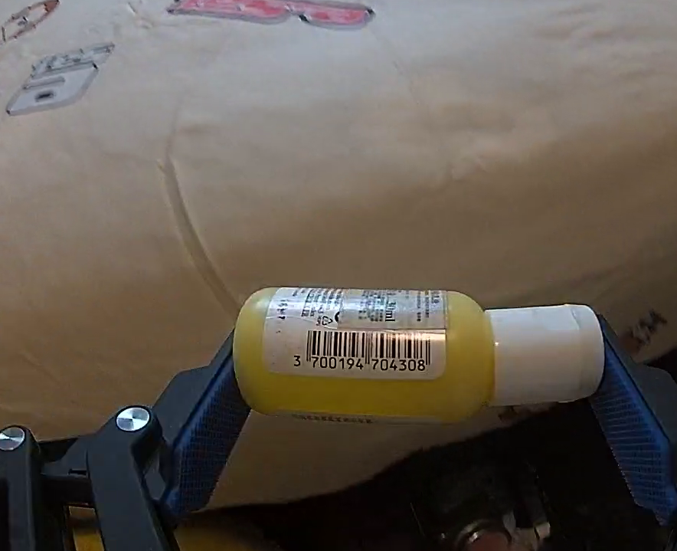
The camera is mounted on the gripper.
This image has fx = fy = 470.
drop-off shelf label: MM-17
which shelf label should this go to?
shelf MM-17

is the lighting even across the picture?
no, it's fairly dim overall and the bottom gets really dark.

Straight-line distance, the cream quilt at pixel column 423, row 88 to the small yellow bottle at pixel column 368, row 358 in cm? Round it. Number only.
14

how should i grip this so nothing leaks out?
hold it gently around the body without squeezing hard, and keep the cap closed.

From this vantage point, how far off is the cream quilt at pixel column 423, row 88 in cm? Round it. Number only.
19

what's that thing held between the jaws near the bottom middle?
it's a yellow bottle with a white cap and a barcode label.

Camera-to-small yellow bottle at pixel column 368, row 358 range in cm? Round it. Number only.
9

